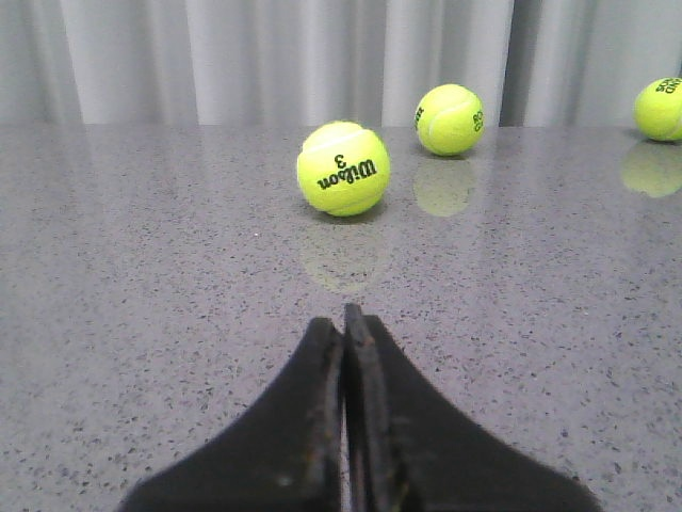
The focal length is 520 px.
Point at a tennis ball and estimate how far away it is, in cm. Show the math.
Pixel: (344, 162)
Edge pixels: (343, 122), (343, 216)
Span in the image = 216 - 122 = 94 px
True span ≈ 6.7 cm
Distance from the camera = focal length × true span / span in the image = 520 × 6.7 / 94 = 37.1 cm
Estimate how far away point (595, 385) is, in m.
0.224
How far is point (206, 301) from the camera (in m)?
0.288
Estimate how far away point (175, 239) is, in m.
0.361
